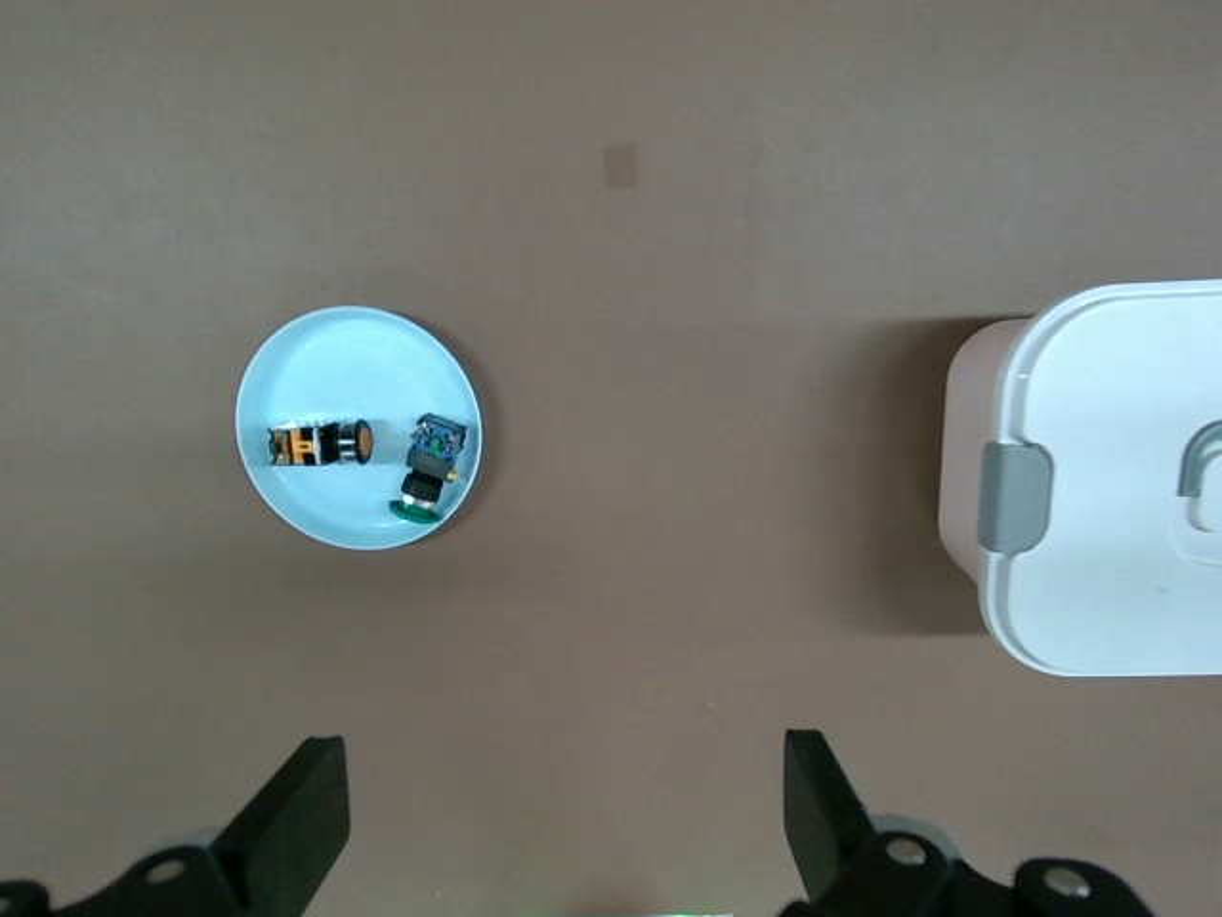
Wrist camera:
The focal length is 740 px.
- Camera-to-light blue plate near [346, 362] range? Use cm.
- 55.8 centimeters
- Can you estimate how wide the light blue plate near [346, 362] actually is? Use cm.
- 18.4 centimeters
